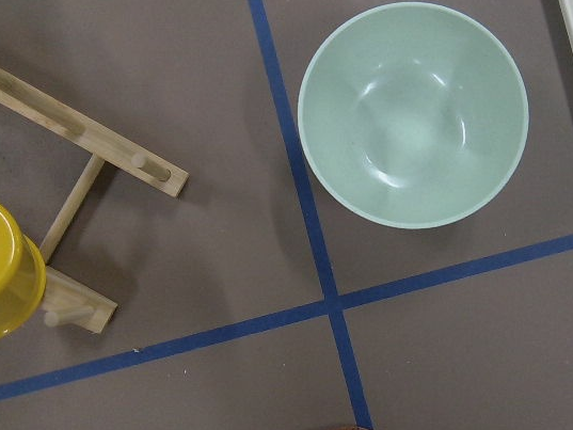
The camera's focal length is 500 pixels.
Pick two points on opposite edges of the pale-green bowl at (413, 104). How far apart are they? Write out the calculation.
True size ≈ 13.3 cm
Edges: (298, 115), (527, 115)
Size in the image = 527 − 298 = 229 px
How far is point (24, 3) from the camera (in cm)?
35.1
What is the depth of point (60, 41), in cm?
34.9
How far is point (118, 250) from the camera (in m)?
0.34
